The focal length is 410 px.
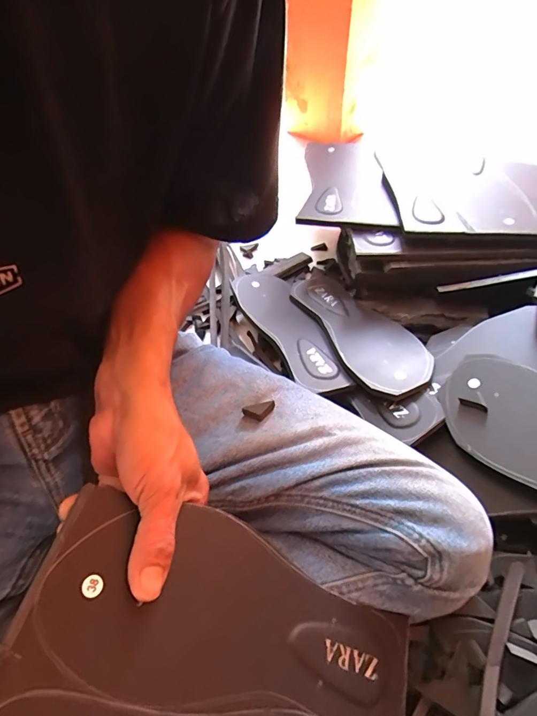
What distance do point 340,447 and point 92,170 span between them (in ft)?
0.850

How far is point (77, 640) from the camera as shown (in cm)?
20.4

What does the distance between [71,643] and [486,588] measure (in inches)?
12.77

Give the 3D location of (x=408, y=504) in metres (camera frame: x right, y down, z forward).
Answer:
(0.103, 0.108, 0.299)

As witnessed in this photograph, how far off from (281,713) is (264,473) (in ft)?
0.480

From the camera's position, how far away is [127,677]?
0.209 m

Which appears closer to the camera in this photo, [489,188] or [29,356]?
[29,356]

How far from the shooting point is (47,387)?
316 millimetres

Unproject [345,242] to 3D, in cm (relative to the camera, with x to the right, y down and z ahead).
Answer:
(11.8, -17.7, 62.5)

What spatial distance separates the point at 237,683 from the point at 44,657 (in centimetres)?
10.7

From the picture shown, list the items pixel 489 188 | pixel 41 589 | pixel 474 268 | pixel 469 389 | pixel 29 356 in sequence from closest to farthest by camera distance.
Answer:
1. pixel 41 589
2. pixel 29 356
3. pixel 469 389
4. pixel 474 268
5. pixel 489 188

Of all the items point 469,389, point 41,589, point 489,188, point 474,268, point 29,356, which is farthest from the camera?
point 489,188

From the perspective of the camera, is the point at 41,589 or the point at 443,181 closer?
the point at 41,589

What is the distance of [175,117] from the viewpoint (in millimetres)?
228

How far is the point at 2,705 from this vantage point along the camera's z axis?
181mm

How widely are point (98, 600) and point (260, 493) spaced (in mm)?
134

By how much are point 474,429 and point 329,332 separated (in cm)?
20.9

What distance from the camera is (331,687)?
0.259 metres

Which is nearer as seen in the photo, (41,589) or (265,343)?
(41,589)

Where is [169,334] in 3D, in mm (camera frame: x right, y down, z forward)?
(-73, -17, 300)

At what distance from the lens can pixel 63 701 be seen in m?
0.193

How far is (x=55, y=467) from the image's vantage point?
0.326 m

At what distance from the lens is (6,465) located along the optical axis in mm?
322
